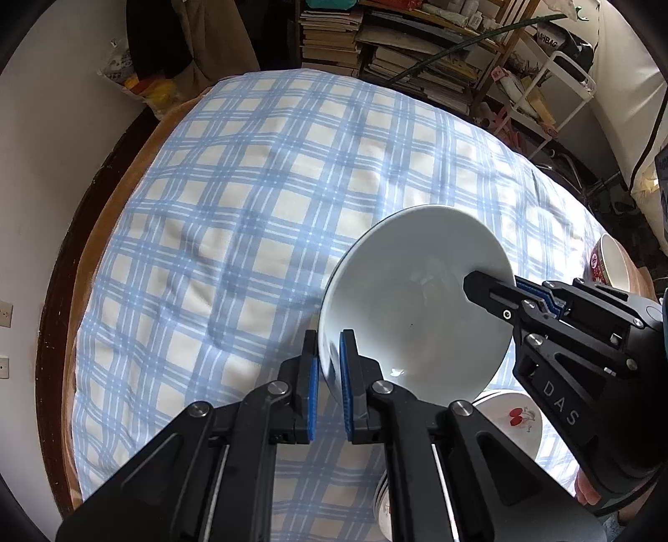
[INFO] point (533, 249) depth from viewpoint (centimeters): 24
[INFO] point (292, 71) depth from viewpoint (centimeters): 30
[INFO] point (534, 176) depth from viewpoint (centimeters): 28
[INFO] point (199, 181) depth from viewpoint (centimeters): 24
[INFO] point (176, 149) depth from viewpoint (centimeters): 26
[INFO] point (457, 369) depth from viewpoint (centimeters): 14
